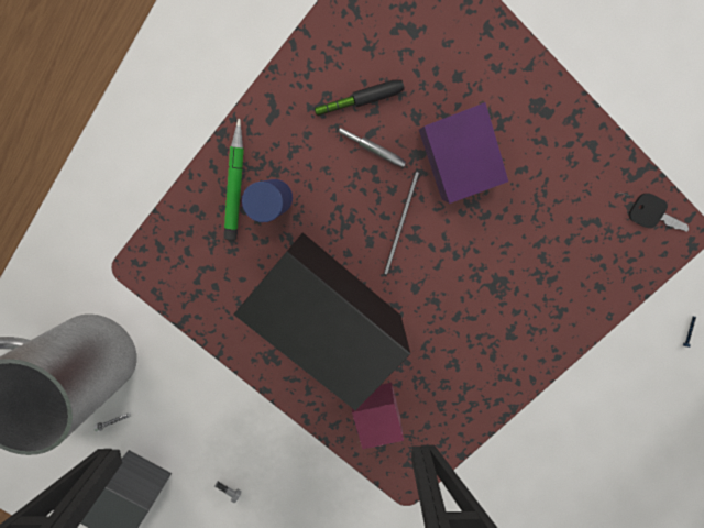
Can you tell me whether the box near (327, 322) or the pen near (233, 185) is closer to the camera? The box
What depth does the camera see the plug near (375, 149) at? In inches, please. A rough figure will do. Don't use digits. Thirteen inches
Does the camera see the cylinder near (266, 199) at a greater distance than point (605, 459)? No
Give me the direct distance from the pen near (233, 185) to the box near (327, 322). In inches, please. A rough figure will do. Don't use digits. Five inches
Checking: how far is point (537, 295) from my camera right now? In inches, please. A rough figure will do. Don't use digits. Fourteen inches
